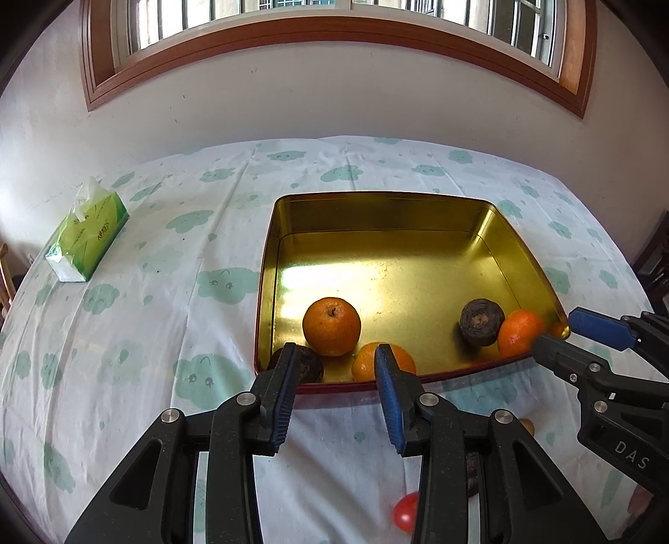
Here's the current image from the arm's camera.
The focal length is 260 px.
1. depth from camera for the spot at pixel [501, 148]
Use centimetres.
Roughly 55.4 cm
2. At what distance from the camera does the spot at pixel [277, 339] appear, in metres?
Roughly 0.192 m
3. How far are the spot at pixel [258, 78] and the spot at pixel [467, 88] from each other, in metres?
Roughly 0.511 m
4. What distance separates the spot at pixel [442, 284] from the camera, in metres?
Roughly 0.231 m
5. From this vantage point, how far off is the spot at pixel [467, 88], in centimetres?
Roughly 44.2 cm
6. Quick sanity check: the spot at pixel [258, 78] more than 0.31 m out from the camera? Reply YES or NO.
YES
